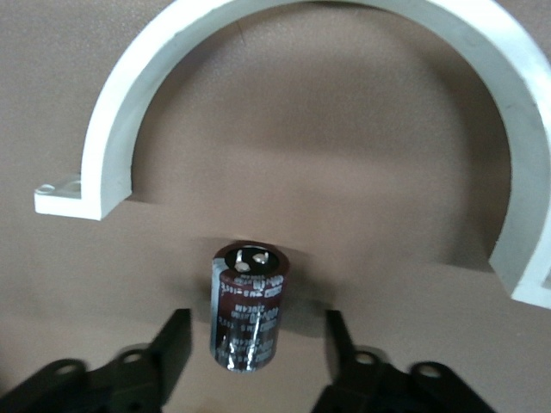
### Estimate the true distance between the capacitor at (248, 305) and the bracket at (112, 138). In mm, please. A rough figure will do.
roughly 75 mm

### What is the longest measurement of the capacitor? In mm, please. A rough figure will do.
roughly 53 mm

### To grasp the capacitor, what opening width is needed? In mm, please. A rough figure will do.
roughly 27 mm

